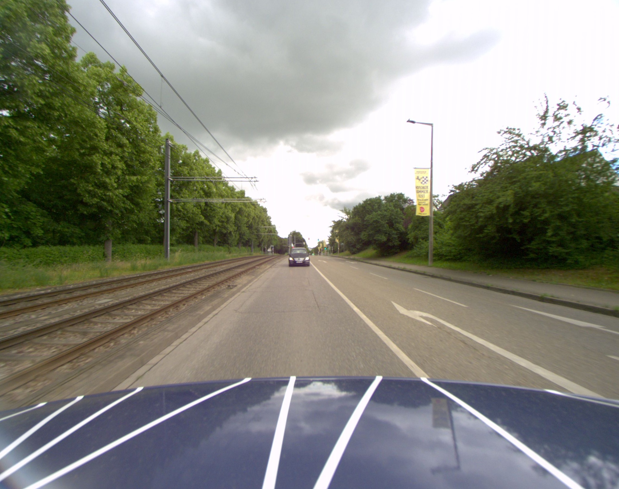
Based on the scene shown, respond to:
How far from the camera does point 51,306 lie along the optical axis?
6725 millimetres

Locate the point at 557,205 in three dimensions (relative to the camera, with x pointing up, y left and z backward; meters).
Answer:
(1.56, -9.98, -11.06)

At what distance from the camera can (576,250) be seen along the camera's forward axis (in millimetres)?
11680

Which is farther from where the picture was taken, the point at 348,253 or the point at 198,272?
the point at 348,253

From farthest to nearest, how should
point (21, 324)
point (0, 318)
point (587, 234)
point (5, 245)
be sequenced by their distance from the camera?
point (5, 245) → point (587, 234) → point (0, 318) → point (21, 324)

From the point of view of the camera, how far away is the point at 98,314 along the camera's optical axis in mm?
6417

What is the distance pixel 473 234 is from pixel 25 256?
23125 millimetres

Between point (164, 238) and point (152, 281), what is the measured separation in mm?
13648

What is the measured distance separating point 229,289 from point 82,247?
14660 millimetres

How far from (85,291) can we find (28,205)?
8.70 m

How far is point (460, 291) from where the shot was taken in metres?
10.3

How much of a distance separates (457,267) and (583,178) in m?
7.70

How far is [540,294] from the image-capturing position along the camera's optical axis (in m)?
9.14

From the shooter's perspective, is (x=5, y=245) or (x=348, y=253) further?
(x=348, y=253)

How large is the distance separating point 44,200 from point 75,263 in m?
4.10

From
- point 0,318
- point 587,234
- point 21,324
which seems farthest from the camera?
point 587,234

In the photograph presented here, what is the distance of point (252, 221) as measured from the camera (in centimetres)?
5988

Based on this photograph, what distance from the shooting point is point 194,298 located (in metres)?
8.28

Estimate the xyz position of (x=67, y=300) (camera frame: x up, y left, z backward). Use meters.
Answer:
(-1.98, 8.58, -8.40)

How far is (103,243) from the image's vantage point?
1955 cm

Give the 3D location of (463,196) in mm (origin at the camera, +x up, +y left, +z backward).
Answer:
(2324, -7471, -13059)

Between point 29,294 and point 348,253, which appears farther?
point 348,253

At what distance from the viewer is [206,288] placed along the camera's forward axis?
11.2 meters
